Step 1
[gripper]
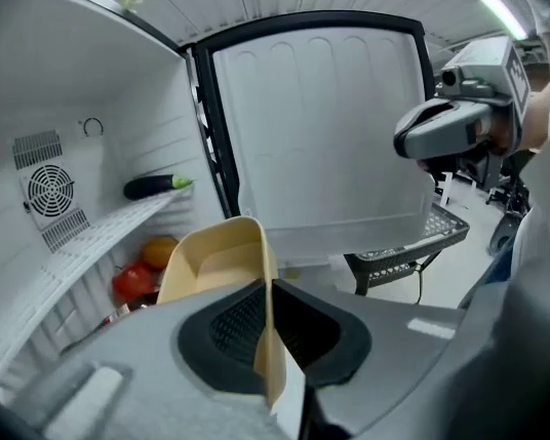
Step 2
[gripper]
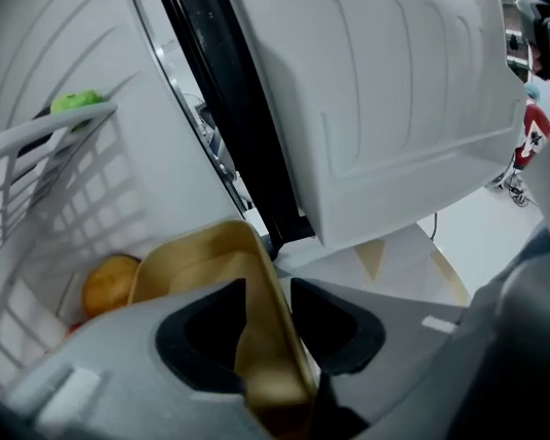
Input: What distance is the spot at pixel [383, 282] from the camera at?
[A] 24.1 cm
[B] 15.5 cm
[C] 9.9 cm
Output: [B]
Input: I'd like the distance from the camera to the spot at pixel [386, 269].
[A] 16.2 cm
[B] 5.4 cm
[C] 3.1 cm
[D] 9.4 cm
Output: [A]
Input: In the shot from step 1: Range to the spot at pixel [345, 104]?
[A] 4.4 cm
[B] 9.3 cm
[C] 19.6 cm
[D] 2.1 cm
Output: [C]
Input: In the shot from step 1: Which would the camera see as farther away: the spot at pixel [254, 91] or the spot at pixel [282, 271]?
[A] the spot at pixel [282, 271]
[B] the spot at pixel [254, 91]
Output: [A]
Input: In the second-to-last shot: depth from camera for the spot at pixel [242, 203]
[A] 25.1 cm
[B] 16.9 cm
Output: [A]
